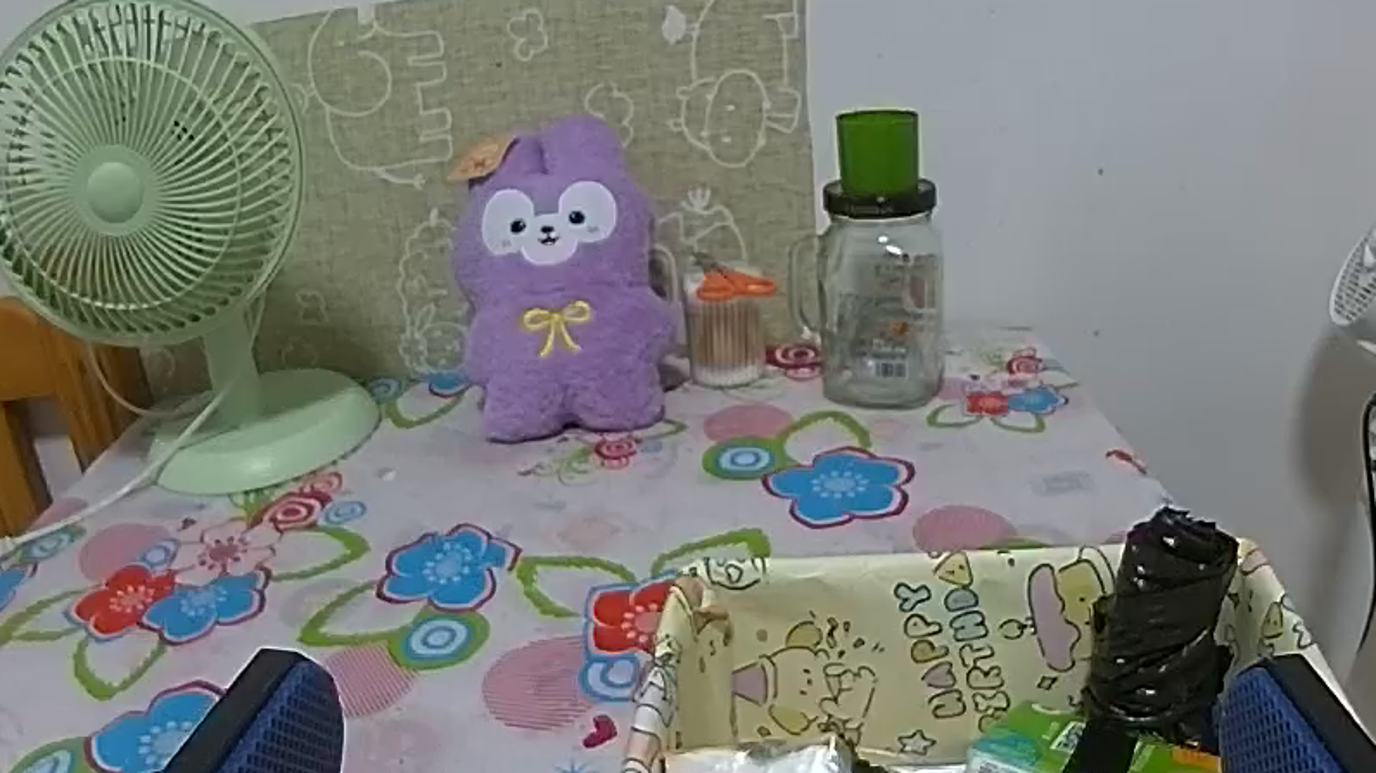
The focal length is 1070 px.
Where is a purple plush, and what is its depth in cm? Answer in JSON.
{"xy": [571, 324], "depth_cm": 66.1}
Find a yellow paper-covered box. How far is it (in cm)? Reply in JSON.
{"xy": [906, 652], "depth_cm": 34.3}
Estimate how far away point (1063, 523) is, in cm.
54.1
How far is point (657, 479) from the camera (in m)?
0.61
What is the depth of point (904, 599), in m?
0.34
